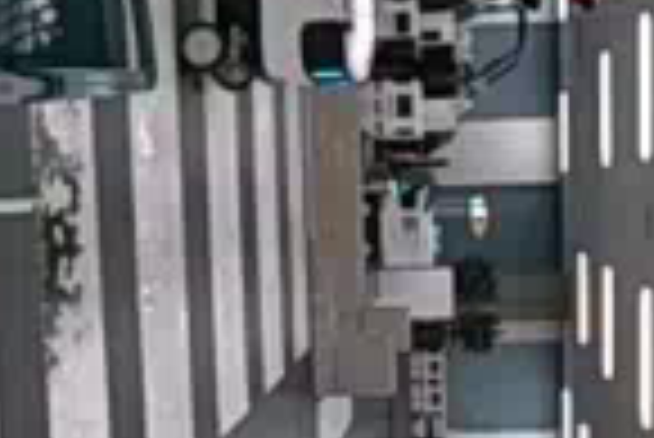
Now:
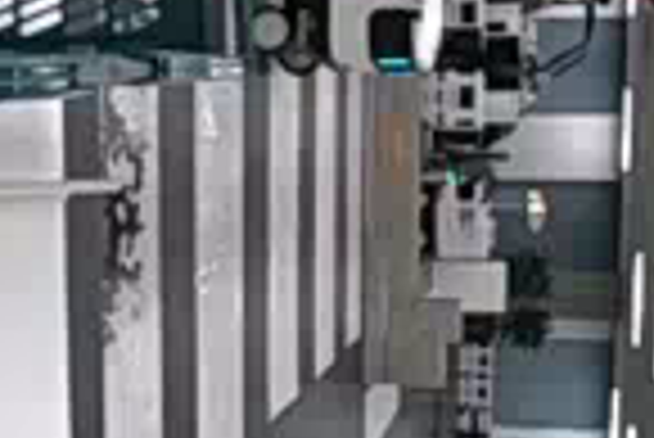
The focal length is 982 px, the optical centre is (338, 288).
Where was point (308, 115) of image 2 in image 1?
[246, 130]
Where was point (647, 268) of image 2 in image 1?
[590, 268]
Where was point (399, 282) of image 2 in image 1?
[345, 292]
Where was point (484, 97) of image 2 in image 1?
[422, 105]
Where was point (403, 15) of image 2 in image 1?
[335, 27]
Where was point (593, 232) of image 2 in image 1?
[536, 234]
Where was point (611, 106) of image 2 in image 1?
[547, 109]
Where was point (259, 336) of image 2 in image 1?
[206, 353]
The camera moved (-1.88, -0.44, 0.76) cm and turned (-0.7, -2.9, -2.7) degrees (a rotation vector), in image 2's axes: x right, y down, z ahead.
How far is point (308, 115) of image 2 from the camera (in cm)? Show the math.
Same point in image 1: (246, 130)
Lens distortion: small
Without the rotation = (246, 130) rotated by (0.7, 2.9, 2.7) degrees = (304, 115)
Disparity in x = 304 - 308 = -4 px, too small to triangulate
Depth ≈ 484.5 cm
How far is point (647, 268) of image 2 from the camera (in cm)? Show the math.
Same point in image 1: (590, 268)
Lens distortion: small
Without the rotation = (590, 268) rotated by (0.7, 2.9, 2.7) degrees = (645, 269)
Disparity in x = 645 - 647 = -2 px, too small to triangulate
Depth ≈ 1171.9 cm
